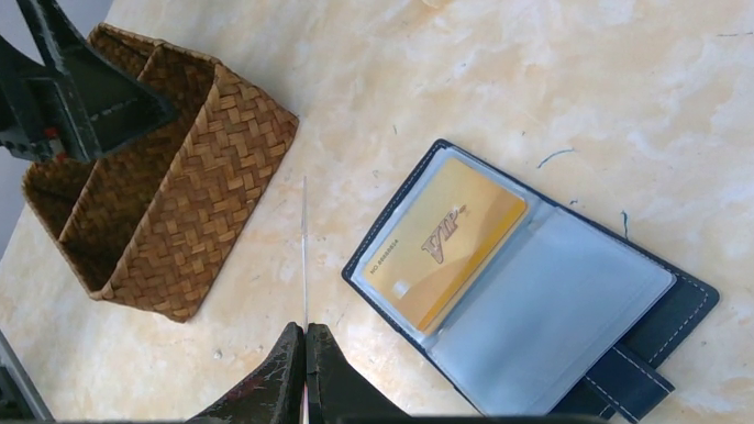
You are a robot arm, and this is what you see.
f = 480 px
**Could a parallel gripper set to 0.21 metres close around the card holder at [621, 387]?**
Yes.

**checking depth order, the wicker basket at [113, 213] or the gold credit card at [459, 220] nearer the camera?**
The gold credit card.

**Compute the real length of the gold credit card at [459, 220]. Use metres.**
0.085 metres.

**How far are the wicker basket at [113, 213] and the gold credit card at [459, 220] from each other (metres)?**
0.304 metres.

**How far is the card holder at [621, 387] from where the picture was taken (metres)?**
0.189 metres.

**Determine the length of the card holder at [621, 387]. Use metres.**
0.167 metres.

